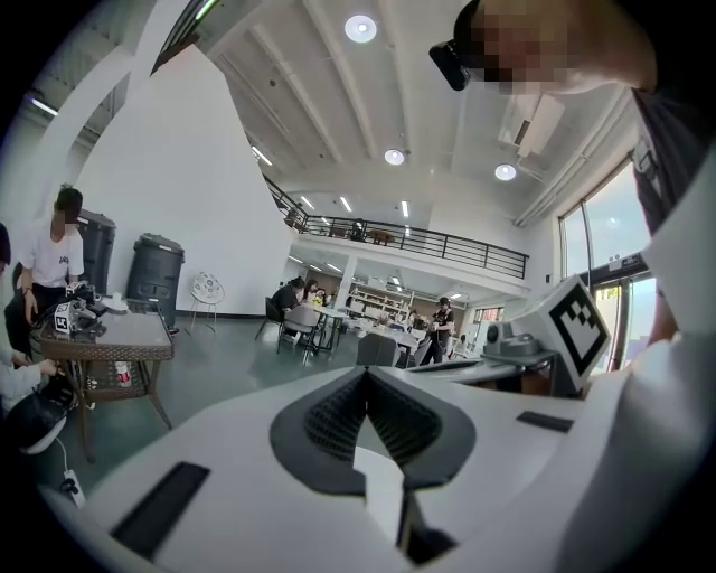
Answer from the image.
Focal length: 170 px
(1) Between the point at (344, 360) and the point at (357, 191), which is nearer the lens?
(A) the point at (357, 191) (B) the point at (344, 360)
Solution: (B) the point at (344, 360)
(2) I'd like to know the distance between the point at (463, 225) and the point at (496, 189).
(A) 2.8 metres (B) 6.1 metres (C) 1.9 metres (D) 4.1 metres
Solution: (C) 1.9 metres
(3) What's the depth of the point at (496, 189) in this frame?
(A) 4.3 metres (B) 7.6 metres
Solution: (A) 4.3 metres
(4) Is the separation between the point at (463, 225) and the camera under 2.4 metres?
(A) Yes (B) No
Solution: (B) No
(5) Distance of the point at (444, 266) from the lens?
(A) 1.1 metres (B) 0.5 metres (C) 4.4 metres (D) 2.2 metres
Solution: (C) 4.4 metres
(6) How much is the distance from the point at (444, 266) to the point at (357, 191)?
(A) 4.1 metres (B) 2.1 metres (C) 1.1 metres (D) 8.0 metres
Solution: (A) 4.1 metres
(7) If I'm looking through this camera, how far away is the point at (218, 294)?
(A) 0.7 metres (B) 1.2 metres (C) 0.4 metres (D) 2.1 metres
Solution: (D) 2.1 metres
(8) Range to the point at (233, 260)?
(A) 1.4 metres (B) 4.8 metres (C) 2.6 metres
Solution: (C) 2.6 metres
